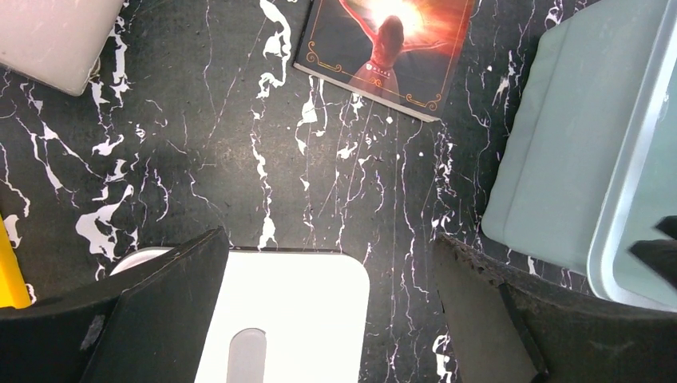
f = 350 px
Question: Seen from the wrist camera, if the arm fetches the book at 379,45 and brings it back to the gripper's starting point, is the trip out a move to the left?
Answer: No.

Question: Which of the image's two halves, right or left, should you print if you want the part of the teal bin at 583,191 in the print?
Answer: Right.

